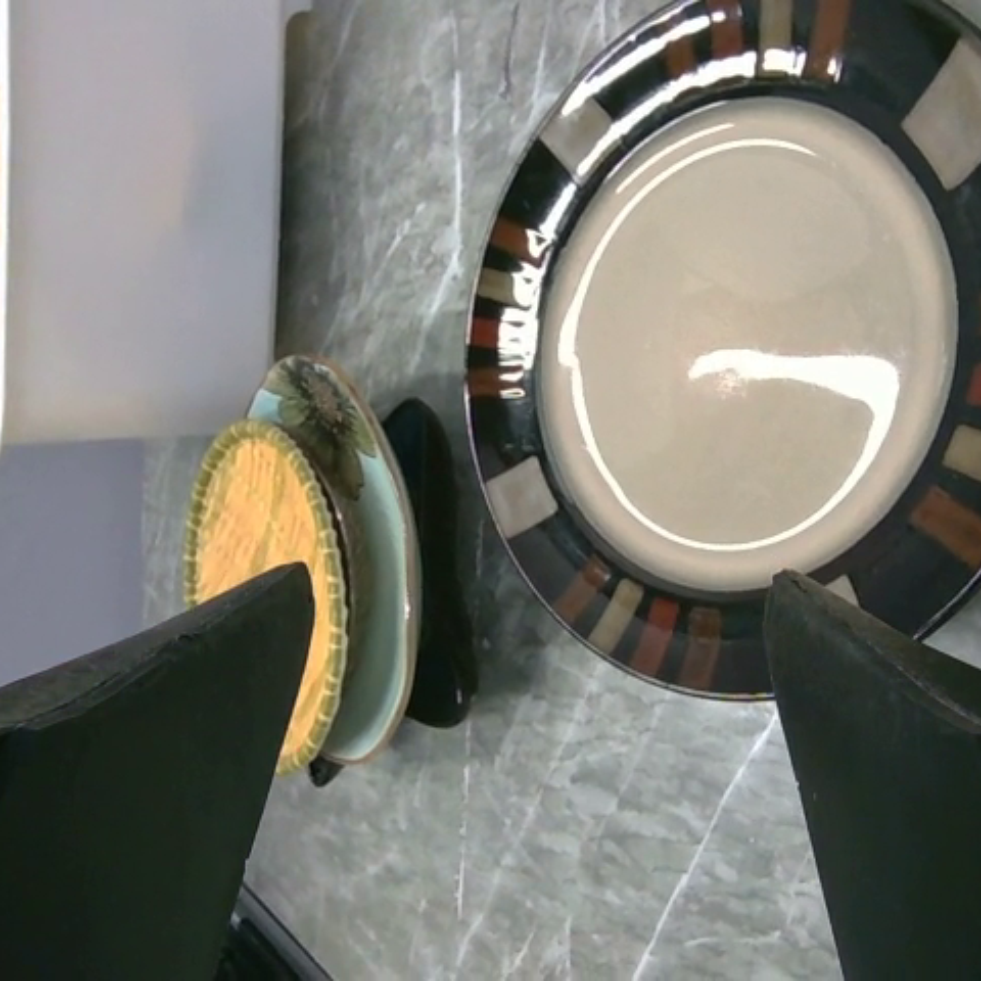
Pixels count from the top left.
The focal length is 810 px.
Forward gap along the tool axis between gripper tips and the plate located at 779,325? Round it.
5in
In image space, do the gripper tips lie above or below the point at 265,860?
above
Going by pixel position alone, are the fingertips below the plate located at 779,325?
yes
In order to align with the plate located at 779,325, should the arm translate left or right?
right
